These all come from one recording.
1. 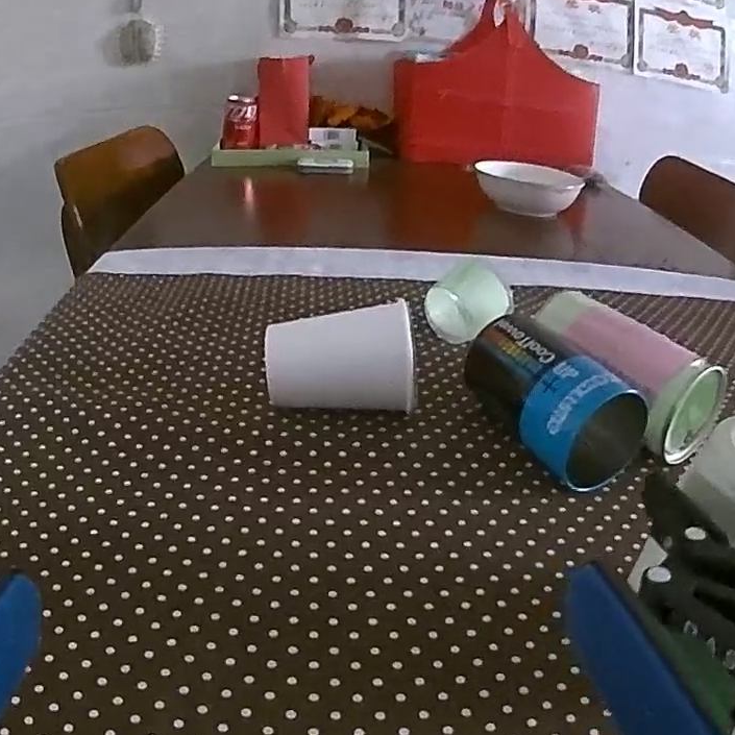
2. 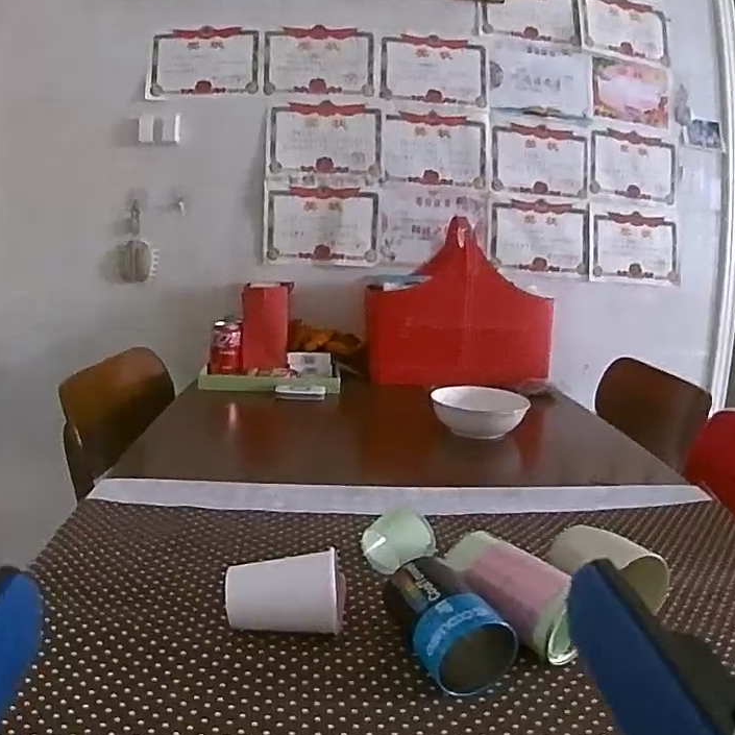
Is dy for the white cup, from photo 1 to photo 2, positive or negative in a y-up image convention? negative
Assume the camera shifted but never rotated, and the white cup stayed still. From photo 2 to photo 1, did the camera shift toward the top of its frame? no
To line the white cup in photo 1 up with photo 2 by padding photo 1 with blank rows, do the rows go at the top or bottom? top
